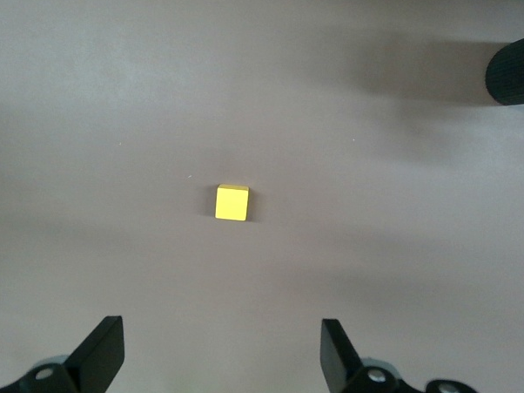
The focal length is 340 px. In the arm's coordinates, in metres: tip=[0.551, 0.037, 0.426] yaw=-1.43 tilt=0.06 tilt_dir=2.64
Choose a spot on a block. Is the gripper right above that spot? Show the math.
Block: pixel (231, 203)
Going straight down, the gripper lands at: (247, 202)
Error right in the image ≈ -0.025 m
Error up in the image ≈ -0.003 m
Image right, in the arm's axes = (cos(yaw), sin(yaw)) = (cos(-1.43), sin(-1.43)) = (0.140, -0.990)
Image up, in the arm's axes = (-sin(yaw), cos(yaw)) = (0.990, 0.140)
Move = error right · image right + error up · image up = -0.025 · (0.140, -0.990) + (-0.003) · (0.990, 0.140) = (-0.006, 0.024) m
Target = tip + move = (0.551, 0.037) + (-0.006, 0.024) = (0.545, 0.061) m
Length of the move = √((-0.006)² + 0.024²) = 0.025 m
Lined up (within 0.02 m)? 0.025 ≥ 0.02, so no
